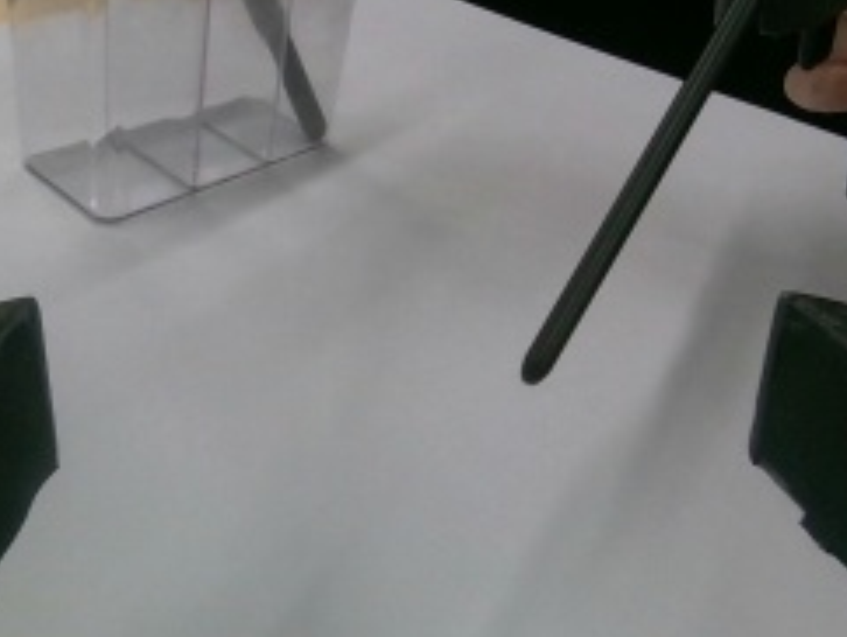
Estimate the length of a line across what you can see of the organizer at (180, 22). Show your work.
Actual size ≈ 13.0 cm
Opposite edges: (14, 56), (343, 42)
Size in the image = √((343 - 14)² + (56 - 42)²) = 329 px
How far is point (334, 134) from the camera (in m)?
0.366
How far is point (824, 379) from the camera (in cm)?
8.2
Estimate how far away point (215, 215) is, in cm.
29.4
